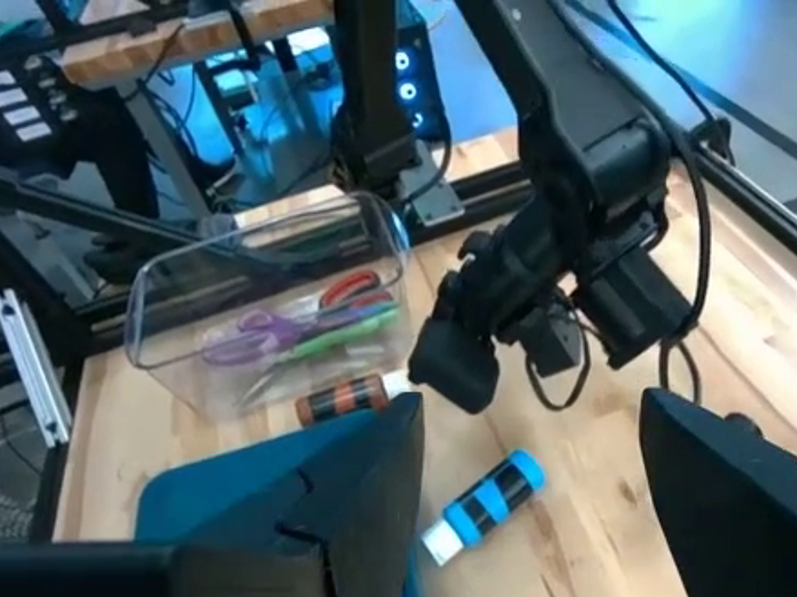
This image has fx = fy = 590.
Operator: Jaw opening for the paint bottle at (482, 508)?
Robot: 31 mm
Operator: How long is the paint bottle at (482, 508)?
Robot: 101 mm
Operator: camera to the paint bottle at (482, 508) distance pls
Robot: 422 mm
